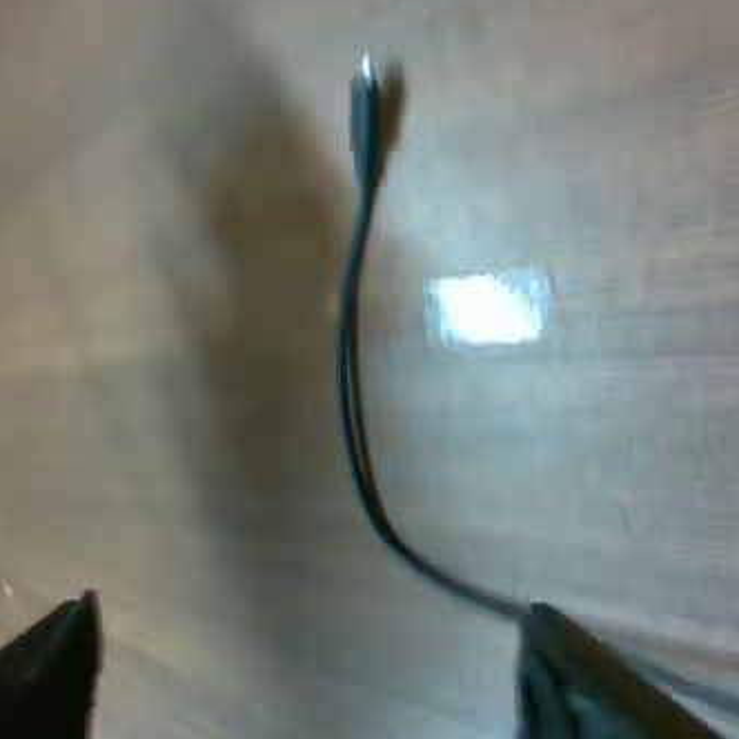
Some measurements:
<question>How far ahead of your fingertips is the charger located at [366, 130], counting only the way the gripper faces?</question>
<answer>Around 19.6 cm forward.</answer>
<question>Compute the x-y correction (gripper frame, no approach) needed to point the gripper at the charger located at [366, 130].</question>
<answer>Move the gripper 1.9 cm right and 4.3 cm up.</answer>
